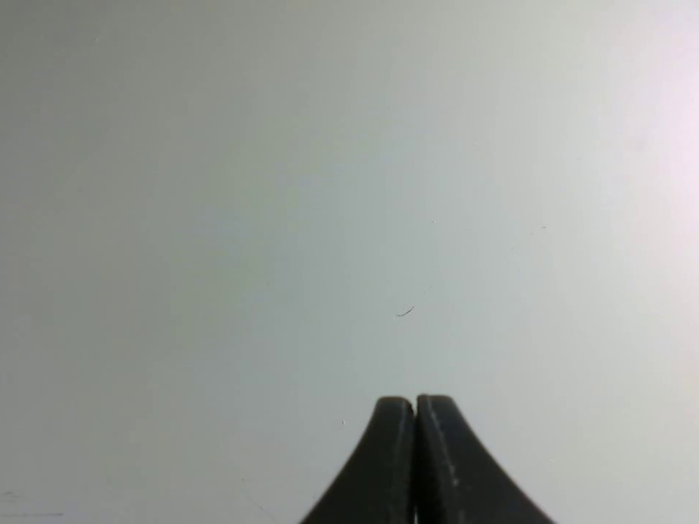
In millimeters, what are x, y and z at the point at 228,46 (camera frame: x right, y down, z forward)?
(-154, -278, 872)

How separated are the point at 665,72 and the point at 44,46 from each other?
79.6 cm

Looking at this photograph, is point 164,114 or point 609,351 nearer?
point 609,351

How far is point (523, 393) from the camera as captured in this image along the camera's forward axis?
760mm

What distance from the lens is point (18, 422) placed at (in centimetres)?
92.5

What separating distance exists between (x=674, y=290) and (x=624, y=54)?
0.953ft

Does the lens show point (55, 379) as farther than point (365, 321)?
Yes

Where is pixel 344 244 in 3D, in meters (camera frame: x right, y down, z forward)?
(-0.006, -0.021, 0.824)

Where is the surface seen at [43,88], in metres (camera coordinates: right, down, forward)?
(-0.403, -0.229, 0.912)

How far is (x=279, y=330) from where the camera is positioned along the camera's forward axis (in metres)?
0.840

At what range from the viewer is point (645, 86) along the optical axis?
777 millimetres

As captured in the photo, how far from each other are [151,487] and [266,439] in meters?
0.175

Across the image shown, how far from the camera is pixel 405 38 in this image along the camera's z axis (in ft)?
2.736

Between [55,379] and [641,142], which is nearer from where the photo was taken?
[641,142]

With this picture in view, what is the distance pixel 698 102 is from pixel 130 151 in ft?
2.324

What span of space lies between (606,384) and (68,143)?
2.440 feet

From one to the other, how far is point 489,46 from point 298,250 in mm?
348

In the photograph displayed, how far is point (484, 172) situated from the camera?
2.629 feet

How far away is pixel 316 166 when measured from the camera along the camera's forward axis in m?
0.839

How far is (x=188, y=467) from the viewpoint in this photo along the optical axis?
2.866ft

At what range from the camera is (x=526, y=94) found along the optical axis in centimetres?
80.2
